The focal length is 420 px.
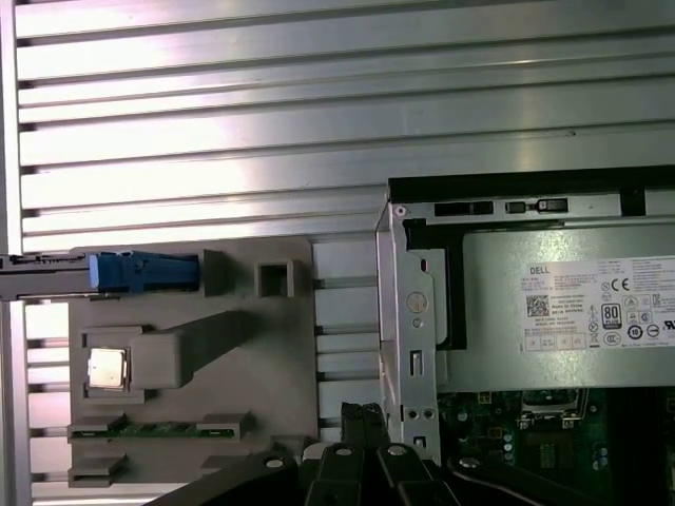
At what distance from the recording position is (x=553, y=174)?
18.8cm

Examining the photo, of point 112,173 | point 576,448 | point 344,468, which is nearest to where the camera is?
point 344,468

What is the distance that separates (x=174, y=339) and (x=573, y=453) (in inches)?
12.40

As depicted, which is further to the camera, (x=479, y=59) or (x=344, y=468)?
(x=479, y=59)

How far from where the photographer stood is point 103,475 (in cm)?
34.3

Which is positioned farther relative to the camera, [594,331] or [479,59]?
[479,59]

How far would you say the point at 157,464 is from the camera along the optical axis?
35.9 centimetres

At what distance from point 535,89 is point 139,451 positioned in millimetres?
465

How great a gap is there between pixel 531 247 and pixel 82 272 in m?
0.224

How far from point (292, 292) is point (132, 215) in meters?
0.173

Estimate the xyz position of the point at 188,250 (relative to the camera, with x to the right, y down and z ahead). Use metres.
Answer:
(-0.131, -0.006, 0.366)

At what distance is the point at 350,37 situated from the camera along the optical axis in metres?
0.365

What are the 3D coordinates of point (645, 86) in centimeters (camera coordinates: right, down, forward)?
(26.2, -14.5, 35.0)

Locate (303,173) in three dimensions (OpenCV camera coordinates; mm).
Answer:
(-30, -74, 365)

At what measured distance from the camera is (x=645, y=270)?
0.639 ft

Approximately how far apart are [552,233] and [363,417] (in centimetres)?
12.4

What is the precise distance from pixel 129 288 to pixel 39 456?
264 mm

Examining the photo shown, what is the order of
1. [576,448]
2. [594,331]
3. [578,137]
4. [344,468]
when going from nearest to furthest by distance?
1. [344,468]
2. [594,331]
3. [576,448]
4. [578,137]

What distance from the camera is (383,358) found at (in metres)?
0.324

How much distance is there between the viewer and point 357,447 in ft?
0.380

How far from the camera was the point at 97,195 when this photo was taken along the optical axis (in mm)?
376

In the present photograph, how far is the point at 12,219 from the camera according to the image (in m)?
0.380
